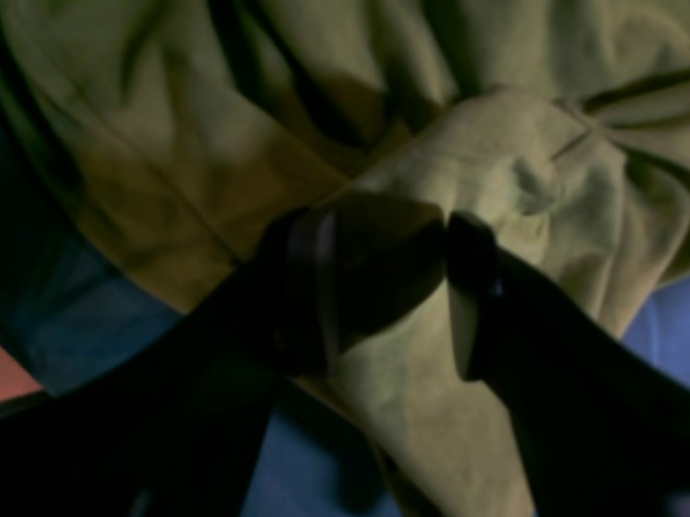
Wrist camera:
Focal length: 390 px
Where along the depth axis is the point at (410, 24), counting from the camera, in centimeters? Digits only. 15.5
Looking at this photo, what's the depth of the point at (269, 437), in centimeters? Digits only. 16.9
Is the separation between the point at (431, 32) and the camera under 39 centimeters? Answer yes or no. Yes.
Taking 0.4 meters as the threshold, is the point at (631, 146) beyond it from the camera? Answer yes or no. No.
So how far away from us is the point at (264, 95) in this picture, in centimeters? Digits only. 16.8
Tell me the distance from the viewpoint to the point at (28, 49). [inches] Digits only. 6.5
